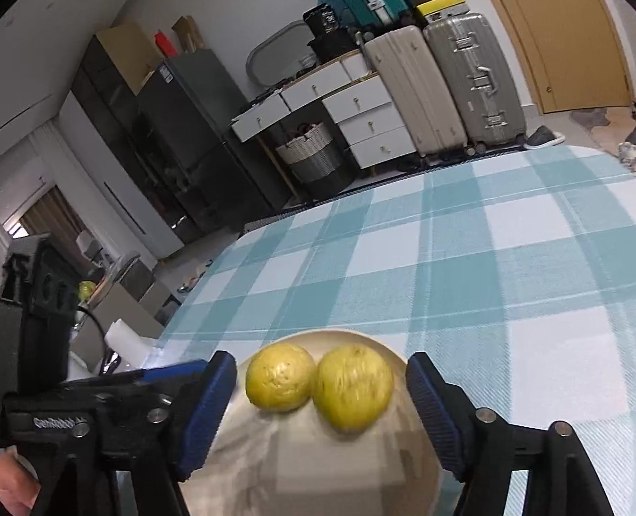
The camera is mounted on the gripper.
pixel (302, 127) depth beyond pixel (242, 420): 62 inches.
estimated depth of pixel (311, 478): 5 inches.
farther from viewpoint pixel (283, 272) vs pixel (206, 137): Pixel (206, 137).
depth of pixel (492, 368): 6 inches.
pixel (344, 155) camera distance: 68 inches.
